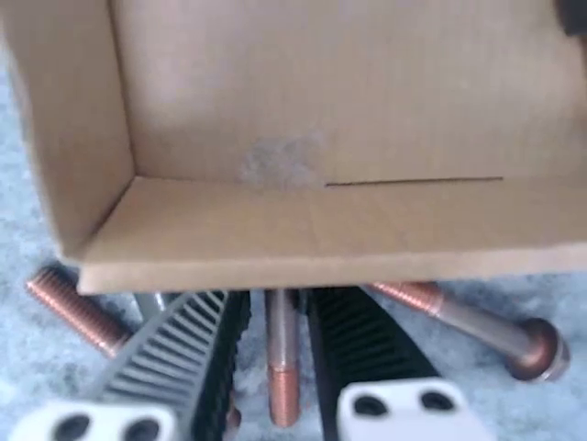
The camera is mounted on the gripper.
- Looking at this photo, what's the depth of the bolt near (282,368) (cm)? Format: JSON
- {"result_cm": 12.4}
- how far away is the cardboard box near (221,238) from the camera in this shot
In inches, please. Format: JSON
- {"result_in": 3.4}
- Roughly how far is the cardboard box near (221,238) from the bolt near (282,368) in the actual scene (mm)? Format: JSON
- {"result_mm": 57}
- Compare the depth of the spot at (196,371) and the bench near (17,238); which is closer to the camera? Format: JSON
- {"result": "spot at (196,371)"}
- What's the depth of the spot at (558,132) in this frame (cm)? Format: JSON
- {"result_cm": 11.2}
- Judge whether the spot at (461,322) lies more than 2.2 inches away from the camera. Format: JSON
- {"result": true}
